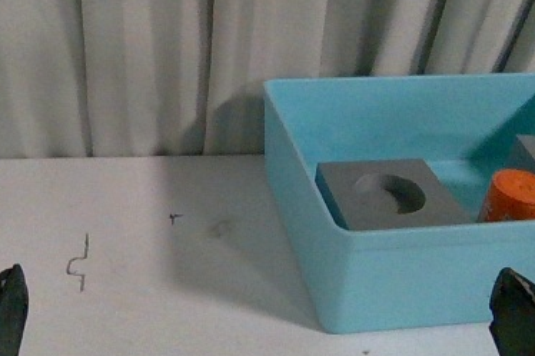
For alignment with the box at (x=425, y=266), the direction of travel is right.
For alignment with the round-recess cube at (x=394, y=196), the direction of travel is right.
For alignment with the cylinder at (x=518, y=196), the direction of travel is right.
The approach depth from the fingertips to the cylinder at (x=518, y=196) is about 27.2 cm.
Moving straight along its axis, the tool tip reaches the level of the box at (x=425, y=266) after 21.0 cm.
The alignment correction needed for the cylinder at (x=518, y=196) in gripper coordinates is 23.2 cm to the right and 16.9 cm down.
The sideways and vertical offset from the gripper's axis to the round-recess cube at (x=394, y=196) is 14.7 cm to the right and 18.3 cm down.
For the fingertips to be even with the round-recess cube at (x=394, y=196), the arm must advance 29.3 cm.
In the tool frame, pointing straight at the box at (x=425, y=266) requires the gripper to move down.
